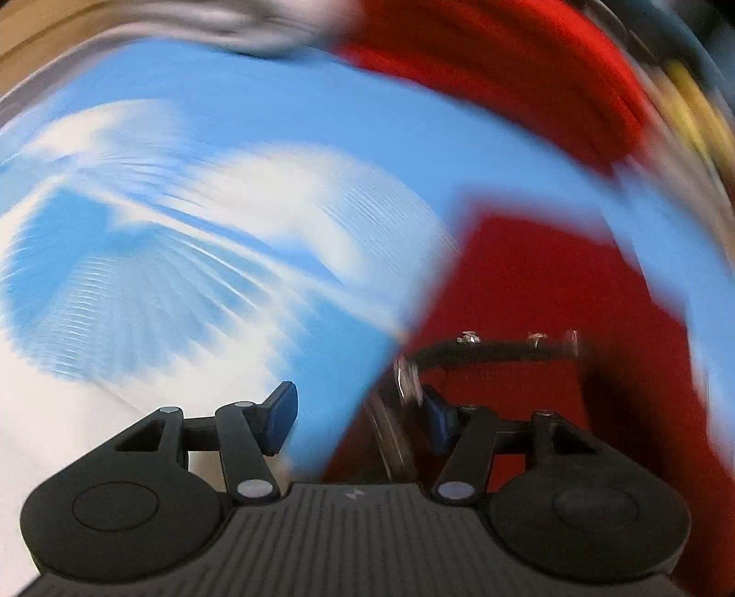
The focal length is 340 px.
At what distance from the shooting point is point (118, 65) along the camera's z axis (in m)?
0.371

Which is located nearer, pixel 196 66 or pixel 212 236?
pixel 212 236

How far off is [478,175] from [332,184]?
182 millimetres

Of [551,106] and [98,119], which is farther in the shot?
[551,106]

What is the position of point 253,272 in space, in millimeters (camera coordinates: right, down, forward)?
(-76, -25, 240)

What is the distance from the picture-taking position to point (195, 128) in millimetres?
311

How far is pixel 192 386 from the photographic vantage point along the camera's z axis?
192mm

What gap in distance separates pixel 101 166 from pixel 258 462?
36.0 centimetres

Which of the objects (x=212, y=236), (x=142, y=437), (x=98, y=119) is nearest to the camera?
(x=142, y=437)

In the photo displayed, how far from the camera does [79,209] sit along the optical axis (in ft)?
0.761

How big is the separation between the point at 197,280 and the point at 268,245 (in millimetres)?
61

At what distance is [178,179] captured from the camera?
270mm

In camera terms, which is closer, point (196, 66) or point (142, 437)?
point (142, 437)

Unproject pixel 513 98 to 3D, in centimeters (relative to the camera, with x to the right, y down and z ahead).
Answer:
(24.8, -33.3, 43.1)

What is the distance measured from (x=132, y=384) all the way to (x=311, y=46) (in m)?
0.534

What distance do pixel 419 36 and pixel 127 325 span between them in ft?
1.747

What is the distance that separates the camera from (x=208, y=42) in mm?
429

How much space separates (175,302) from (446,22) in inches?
19.79

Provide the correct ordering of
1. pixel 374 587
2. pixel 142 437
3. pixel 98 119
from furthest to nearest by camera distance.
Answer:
1. pixel 98 119
2. pixel 142 437
3. pixel 374 587

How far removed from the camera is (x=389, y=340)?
9.32 inches

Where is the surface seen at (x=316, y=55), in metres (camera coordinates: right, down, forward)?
(-0.071, -0.425, 0.462)

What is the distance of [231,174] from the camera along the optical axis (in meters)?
0.284

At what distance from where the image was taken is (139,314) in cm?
20.4
